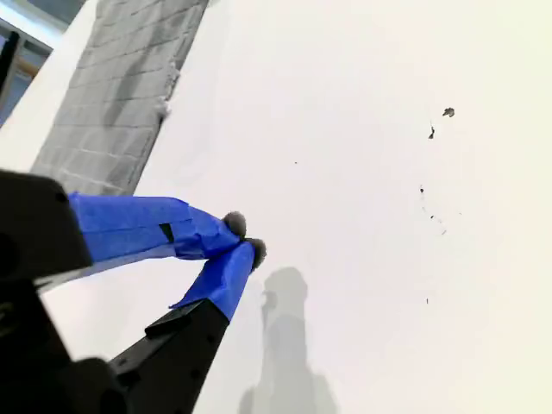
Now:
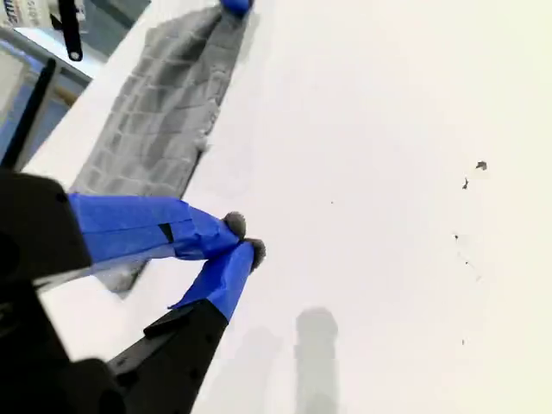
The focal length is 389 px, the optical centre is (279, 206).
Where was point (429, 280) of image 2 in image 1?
[394, 237]
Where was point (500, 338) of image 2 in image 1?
[466, 291]
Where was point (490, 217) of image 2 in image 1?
[455, 167]
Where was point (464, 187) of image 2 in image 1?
[430, 137]
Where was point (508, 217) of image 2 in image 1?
[474, 166]
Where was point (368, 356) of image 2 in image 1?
[334, 318]
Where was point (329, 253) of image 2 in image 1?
[294, 215]
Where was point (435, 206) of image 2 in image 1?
[400, 159]
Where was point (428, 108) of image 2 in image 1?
[392, 55]
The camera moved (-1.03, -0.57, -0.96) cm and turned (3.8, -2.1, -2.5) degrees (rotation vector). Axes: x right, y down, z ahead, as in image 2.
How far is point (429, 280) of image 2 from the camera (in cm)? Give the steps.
In image 1: (394, 237)
Lens distortion: small
Without the rotation = (394, 237) rotated by (-3.8, 2.1, 2.5) degrees = (409, 269)
Disparity in x = 409 - 429 = -20 px
Pixels from centre = 409 - 279 = 130 px
Depth = (focal length * move right - pixels from centre * move ahead) / disparity = (389 * (-1.03) - 130 * (-0.96)) / (-20) = (-400.67 - (-124.8)) / (-20) = -275.87 / (-20) = 13.8 cm
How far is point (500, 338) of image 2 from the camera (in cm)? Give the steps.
In image 1: (466, 291)
Lens distortion: small
Without the rotation = (466, 291) rotated by (-3.8, 2.1, 2.5) degrees = (483, 329)
Disparity in x = 483 - 500 = -17 px
Pixels from centre = 483 - 279 = 204 px
Depth = (focal length * move right - pixels from centre * move ahead) / disparity = (389 * (-1.03) - 204 * (-0.96)) / (-17) = (-400.67 - (-195.84)) / (-17) = -204.83 / (-17) = 12.0 cm
